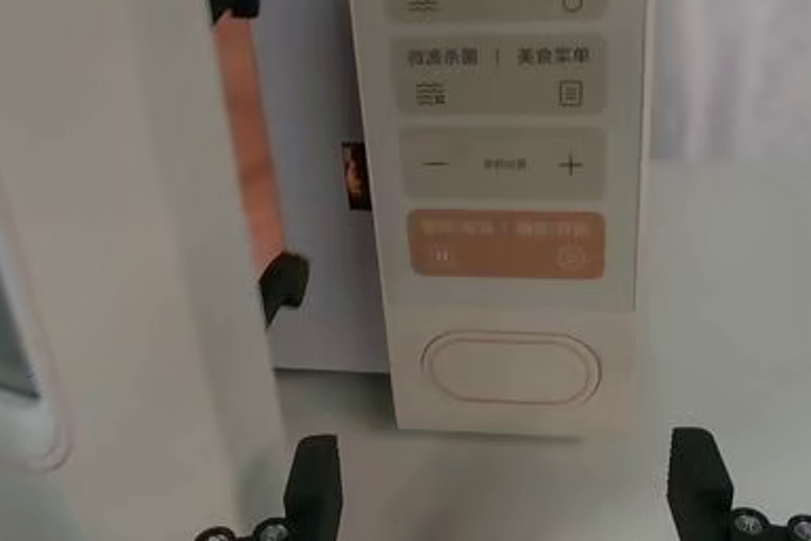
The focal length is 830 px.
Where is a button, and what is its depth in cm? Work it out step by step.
Position in the image: (510, 366)
Opposite edges: (421, 365), (600, 371)
Apparent size = sqrt((600 - 421)^2 + (371 - 365)^2) = 179 px
Actual size: about 5.8 cm
Distance from the camera = focal length * actual size / apparent size = 830 * 5.8 / 179 = 26.9 cm
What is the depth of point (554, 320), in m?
0.256
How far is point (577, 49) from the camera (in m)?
0.219
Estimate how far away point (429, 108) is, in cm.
23.3
